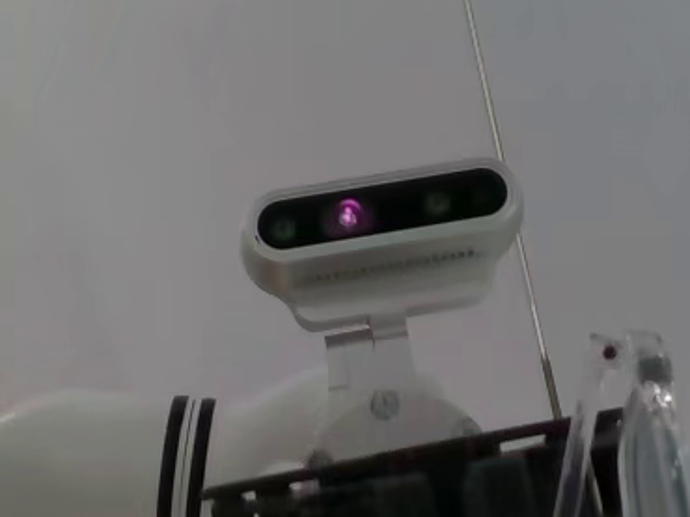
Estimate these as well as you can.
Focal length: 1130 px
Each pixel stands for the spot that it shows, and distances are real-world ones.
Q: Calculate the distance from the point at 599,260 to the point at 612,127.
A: 9.0 centimeters.
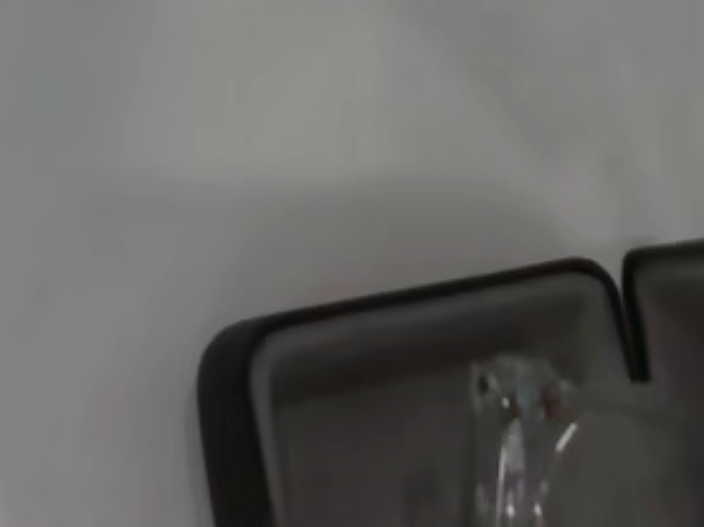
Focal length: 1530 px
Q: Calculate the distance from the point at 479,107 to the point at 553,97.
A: 1.3 centimeters.
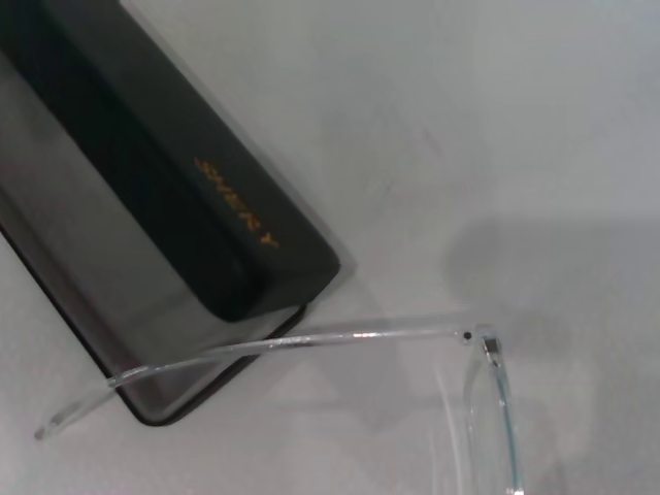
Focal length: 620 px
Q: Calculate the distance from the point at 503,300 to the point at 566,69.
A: 7.9 centimeters.
